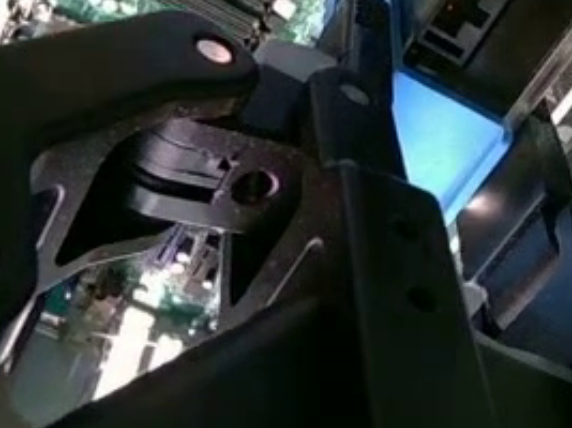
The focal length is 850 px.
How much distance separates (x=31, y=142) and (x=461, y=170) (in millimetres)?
85

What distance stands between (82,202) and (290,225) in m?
0.03

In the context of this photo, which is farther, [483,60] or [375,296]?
[483,60]

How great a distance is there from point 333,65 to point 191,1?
27.2 cm

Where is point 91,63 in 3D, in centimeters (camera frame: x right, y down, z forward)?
(-2.2, -1.7, 9.6)

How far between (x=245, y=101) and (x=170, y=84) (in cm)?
1.3

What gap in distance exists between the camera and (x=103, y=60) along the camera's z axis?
0.10m

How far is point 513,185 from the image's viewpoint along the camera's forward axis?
13.9 cm

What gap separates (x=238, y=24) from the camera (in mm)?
379

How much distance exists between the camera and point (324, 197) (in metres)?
0.10

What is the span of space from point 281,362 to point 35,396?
36.6 centimetres

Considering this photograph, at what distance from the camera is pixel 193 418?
7.1 centimetres

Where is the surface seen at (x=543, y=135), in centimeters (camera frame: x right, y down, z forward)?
(4.4, -1.3, 14.2)

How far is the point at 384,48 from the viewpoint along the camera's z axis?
13.1 cm

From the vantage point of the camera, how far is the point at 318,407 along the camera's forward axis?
0.250ft

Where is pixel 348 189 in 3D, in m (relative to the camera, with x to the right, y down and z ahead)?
(0.007, -0.003, 0.093)

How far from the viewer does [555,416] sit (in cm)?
8.5

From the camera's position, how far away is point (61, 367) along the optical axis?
1.450ft

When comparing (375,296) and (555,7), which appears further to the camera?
(555,7)

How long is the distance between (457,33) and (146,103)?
0.221 feet
